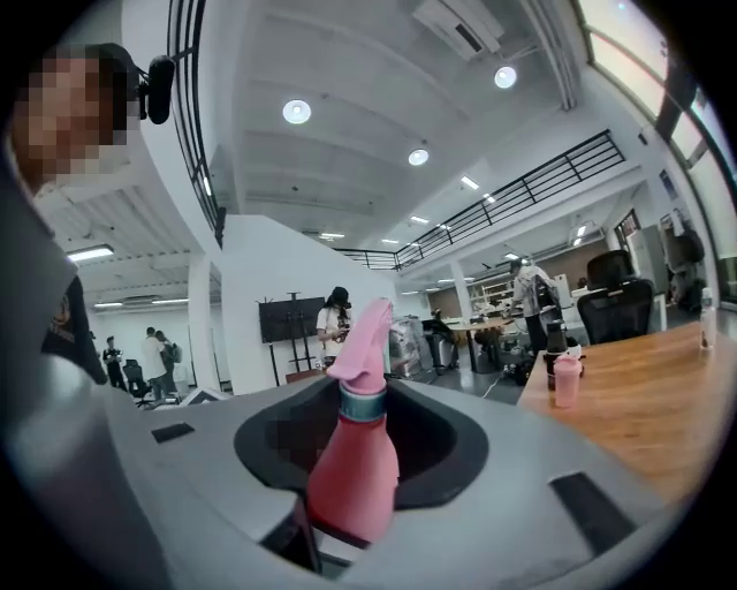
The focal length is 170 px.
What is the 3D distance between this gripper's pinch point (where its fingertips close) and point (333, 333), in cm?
172.6

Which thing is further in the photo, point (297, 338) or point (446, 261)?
point (446, 261)

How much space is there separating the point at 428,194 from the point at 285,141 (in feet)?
12.528

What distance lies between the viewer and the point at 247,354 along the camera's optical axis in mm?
2454

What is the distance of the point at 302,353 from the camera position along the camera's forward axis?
9.217ft

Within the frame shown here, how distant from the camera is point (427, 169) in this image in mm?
3774

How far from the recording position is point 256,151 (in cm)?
265.5

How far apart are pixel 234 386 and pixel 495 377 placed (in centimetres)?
391.6

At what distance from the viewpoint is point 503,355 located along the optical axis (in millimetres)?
2255

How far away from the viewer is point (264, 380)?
2473 mm

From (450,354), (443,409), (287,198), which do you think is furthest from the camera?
(287,198)

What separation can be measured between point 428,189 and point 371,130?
225.5 cm

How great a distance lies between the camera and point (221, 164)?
240.4 centimetres

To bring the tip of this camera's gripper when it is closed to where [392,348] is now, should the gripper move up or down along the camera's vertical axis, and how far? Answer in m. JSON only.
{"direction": "down", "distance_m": 0.688}

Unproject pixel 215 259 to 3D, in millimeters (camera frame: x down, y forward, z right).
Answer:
(-543, 2318, -2431)

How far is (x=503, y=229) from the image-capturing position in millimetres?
3096

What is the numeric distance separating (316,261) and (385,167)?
9.325 feet

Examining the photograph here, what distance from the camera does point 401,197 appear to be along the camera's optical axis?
4590 millimetres

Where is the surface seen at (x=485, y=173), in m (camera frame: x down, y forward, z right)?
(-3.059, 3.398, 3.092)

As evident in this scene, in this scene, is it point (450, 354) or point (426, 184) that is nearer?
point (450, 354)

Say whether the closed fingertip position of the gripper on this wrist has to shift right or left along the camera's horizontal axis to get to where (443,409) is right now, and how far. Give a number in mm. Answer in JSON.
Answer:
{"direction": "right", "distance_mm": 39}

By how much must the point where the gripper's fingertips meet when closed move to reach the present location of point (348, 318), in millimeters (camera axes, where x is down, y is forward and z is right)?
(221, 1734, -165)

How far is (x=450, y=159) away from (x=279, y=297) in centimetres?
502.9

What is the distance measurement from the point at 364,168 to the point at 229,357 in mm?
4784

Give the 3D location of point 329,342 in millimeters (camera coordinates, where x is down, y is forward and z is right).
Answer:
(531, 1794, -367)

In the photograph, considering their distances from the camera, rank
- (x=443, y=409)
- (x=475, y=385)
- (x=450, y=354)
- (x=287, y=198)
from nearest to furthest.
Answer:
(x=443, y=409) → (x=475, y=385) → (x=450, y=354) → (x=287, y=198)
